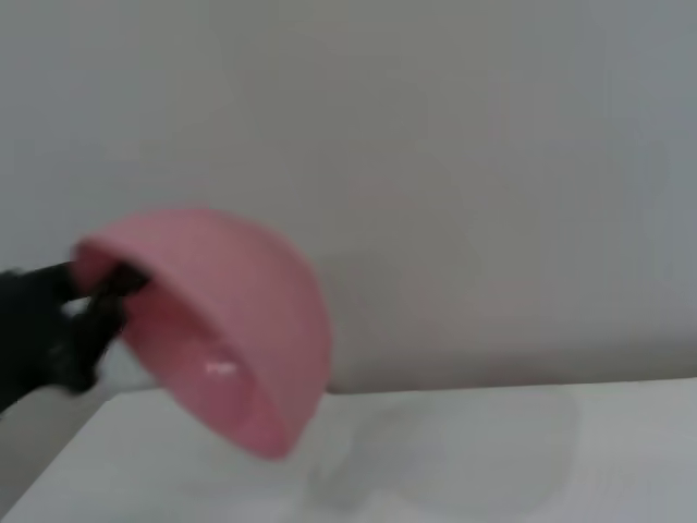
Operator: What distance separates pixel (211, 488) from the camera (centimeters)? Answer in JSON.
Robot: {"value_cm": 57.0}
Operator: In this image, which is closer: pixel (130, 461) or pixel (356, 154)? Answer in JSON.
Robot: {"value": "pixel (356, 154)"}
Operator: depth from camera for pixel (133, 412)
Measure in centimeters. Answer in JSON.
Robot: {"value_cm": 78.9}
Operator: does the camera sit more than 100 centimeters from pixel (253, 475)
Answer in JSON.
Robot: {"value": false}
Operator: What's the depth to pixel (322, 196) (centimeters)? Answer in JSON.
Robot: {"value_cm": 49.6}
